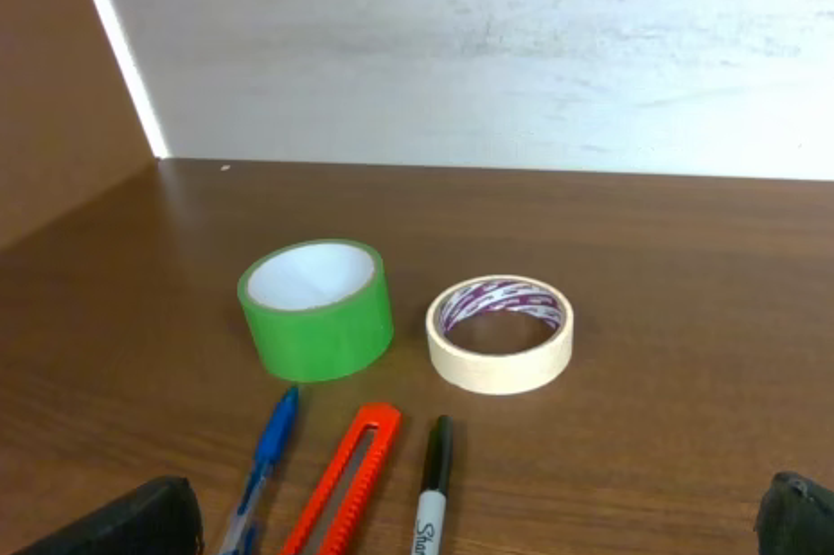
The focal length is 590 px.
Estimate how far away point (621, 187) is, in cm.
56.6
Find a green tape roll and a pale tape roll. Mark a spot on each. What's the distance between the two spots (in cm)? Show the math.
Green tape roll: pixel (311, 288), depth ≈ 39.3 cm
Pale tape roll: pixel (487, 374), depth ≈ 32.9 cm
Offset in the image plane ≈ 12.8 cm
Depth offset = 39.3 - 32.9 = 6.4 cm
Distance = √(offset in the image plane² + depth offset²) = √(12.8² + 6.4²) = 14.3 cm
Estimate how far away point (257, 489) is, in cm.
28.3
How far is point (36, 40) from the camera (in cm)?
55.2
